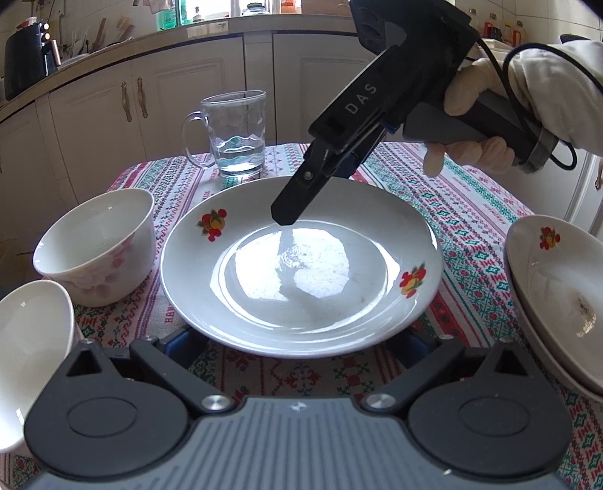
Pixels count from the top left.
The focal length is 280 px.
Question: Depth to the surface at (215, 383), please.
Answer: 0.134 meters

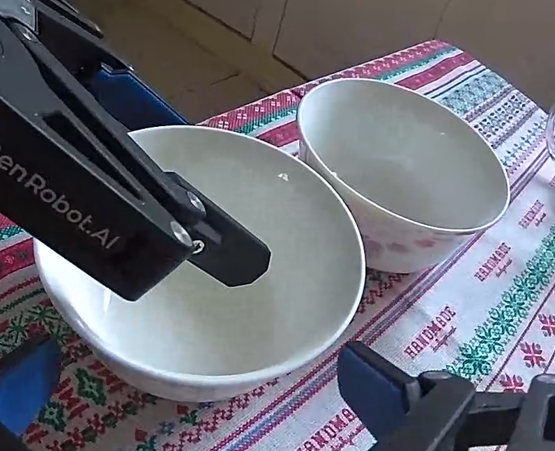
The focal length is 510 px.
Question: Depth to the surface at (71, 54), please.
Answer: 0.177 meters

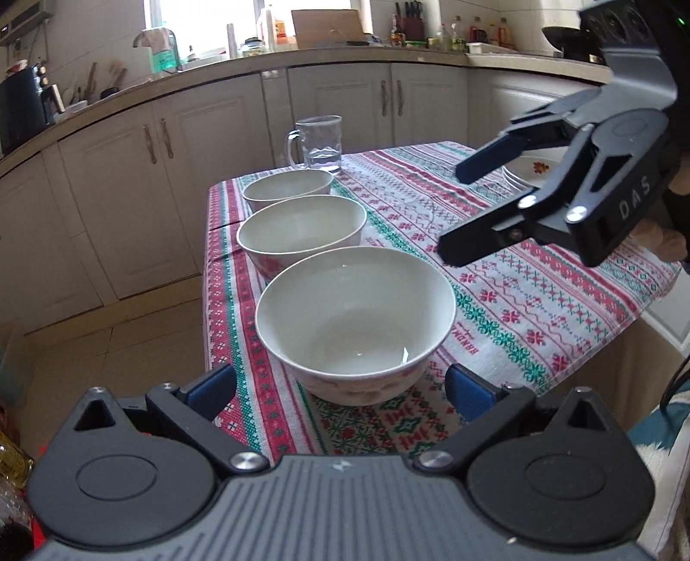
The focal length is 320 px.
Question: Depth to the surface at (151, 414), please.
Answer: 0.083 meters

